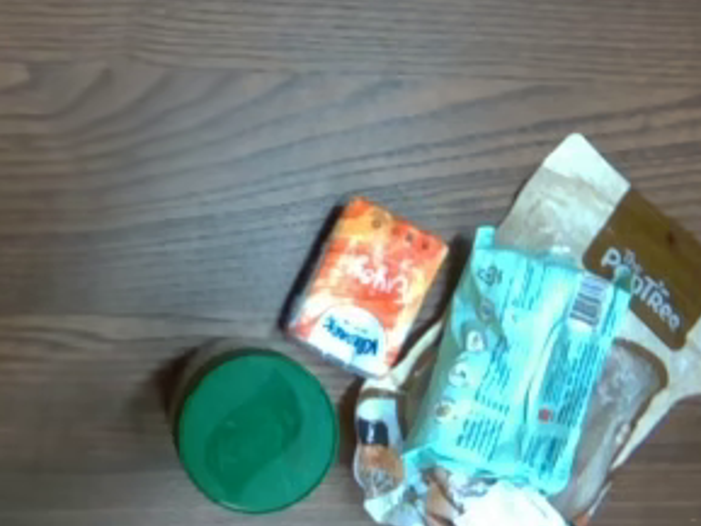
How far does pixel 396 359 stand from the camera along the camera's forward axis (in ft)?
1.306

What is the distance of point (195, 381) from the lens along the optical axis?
314 mm

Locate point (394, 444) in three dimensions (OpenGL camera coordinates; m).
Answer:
(0.021, -0.090, -0.388)

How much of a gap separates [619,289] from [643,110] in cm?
11.6

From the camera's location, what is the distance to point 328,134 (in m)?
0.409

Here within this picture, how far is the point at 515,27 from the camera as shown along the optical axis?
1.430ft

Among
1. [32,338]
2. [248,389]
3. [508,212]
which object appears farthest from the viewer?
[508,212]

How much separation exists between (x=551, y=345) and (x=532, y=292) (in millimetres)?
27

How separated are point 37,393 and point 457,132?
25.2 cm

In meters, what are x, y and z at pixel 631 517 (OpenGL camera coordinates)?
(0.154, -0.141, -0.448)

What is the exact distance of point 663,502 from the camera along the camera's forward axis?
1.485ft

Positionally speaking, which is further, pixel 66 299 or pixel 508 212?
pixel 508 212

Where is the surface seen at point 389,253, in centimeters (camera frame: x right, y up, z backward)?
(1.7, 0.4, -38.3)

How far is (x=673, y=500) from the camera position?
454mm

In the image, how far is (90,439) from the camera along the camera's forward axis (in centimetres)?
37.4

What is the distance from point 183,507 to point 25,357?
4.30 inches

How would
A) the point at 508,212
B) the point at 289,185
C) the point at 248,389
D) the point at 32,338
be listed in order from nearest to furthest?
the point at 248,389 < the point at 32,338 < the point at 289,185 < the point at 508,212

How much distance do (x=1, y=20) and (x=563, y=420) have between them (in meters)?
0.329

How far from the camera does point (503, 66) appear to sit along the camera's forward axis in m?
0.433

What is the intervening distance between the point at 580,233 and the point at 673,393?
0.103 meters

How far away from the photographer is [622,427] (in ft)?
1.370

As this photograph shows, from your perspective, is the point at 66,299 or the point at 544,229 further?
the point at 544,229

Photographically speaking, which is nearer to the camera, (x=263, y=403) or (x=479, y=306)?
(x=263, y=403)
